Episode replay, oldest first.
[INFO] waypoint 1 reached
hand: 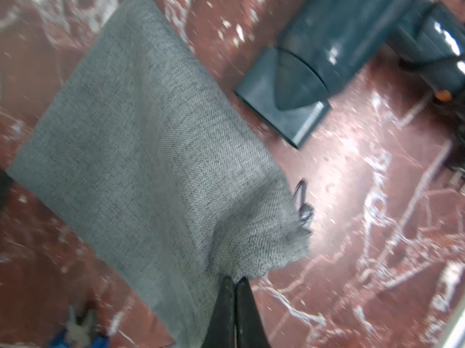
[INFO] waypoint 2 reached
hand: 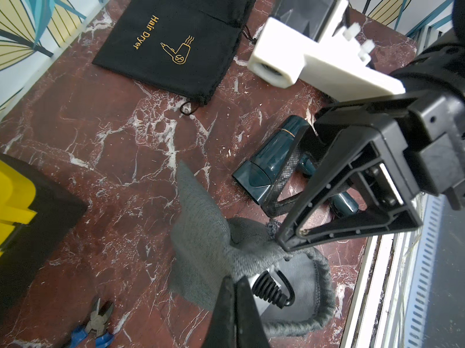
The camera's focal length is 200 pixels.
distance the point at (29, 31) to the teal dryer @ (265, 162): 49.8 cm
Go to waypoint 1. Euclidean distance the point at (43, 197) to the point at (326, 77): 27.7 cm
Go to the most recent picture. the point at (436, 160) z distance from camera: 9.5 cm
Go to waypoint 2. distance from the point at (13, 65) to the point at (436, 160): 60.9 cm
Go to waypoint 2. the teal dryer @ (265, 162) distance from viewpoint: 32.7 cm
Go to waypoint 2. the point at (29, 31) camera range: 37.1 cm
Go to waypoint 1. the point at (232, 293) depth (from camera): 8.0 cm
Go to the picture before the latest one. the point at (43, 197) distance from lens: 20.0 cm
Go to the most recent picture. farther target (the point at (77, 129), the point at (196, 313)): The point at (77, 129)
